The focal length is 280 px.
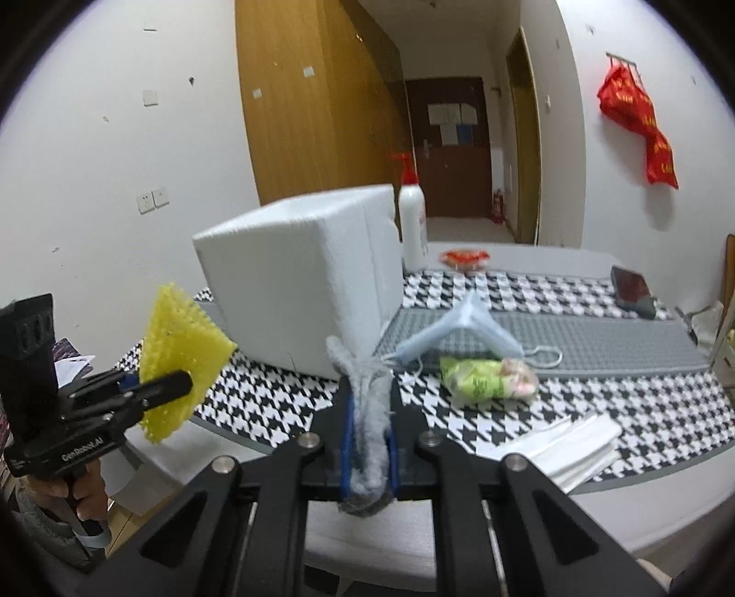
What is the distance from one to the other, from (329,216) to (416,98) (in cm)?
391.8

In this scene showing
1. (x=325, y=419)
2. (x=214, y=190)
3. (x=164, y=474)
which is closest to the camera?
(x=325, y=419)

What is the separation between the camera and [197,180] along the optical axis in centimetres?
112.0

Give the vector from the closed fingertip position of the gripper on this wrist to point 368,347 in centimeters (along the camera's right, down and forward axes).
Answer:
(-0.1, -0.1, 15.3)

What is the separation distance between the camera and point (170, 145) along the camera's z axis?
35.66 inches

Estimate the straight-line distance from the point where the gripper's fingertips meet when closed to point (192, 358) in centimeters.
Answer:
12.0

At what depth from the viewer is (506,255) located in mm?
493

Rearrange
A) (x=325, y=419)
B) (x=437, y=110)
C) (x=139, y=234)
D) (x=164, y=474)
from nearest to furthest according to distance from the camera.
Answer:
1. (x=325, y=419)
2. (x=164, y=474)
3. (x=139, y=234)
4. (x=437, y=110)

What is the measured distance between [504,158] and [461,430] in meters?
3.72

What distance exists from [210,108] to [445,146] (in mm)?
3034

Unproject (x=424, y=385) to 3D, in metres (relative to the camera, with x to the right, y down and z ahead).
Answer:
(0.053, 0.069, 0.256)

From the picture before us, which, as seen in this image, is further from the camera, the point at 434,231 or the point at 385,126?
the point at 434,231

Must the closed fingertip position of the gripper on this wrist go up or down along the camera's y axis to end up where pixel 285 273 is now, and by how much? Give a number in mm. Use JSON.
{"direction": "up", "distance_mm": 68}

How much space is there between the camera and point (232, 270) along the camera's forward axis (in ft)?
0.80

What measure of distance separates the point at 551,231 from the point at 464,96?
253.4cm

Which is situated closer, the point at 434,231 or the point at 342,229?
the point at 342,229

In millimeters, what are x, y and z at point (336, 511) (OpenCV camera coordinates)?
(-22, 139, 160)

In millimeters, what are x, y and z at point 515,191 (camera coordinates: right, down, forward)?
(1536, -1266, 2451)

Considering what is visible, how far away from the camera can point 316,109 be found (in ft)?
3.96

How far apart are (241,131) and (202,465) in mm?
1789

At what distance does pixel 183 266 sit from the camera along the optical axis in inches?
44.73

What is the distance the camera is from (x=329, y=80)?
3.672ft

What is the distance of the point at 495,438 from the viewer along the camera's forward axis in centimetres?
19.2

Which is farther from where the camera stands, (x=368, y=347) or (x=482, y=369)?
(x=368, y=347)

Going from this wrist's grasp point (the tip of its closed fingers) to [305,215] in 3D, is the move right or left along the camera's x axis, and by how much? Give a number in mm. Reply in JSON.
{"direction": "left", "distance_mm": 47}

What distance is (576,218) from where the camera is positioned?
1100 mm

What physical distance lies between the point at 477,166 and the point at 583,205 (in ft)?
8.69
